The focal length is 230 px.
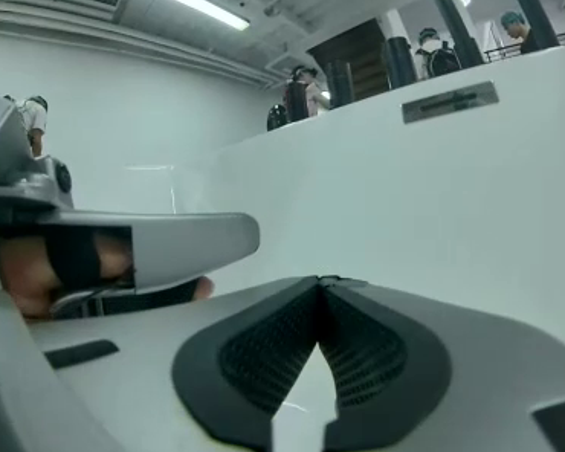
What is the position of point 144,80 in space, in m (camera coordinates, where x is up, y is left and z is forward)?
(1.881, 2.022, 2.590)

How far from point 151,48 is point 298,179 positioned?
3368 mm

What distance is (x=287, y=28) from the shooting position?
8.533ft

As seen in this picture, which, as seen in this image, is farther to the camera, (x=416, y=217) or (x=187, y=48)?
(x=187, y=48)

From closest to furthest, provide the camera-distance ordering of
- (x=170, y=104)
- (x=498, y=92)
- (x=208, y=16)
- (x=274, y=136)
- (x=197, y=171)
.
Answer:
1. (x=498, y=92)
2. (x=274, y=136)
3. (x=197, y=171)
4. (x=208, y=16)
5. (x=170, y=104)

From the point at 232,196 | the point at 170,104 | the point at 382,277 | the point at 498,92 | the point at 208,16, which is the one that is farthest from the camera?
the point at 170,104

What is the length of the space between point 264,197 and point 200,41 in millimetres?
3795

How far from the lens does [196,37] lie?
2626 mm

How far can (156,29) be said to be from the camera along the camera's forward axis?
2313 millimetres

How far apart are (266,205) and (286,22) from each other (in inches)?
124.90

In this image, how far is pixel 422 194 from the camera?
0.226m

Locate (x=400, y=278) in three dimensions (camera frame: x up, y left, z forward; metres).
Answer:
(-0.070, -0.141, 0.265)

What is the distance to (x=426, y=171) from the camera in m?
0.217

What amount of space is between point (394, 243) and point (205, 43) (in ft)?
13.193

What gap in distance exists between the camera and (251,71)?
10.850ft

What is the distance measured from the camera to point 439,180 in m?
0.210

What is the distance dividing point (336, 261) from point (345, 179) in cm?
11.7

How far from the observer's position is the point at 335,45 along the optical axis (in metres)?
2.875

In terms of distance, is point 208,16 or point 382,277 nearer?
point 382,277

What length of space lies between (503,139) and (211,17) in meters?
3.580

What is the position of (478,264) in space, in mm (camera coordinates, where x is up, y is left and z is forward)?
(-54, -203, 199)

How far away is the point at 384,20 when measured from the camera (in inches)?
82.19

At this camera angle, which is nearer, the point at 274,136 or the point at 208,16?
the point at 274,136
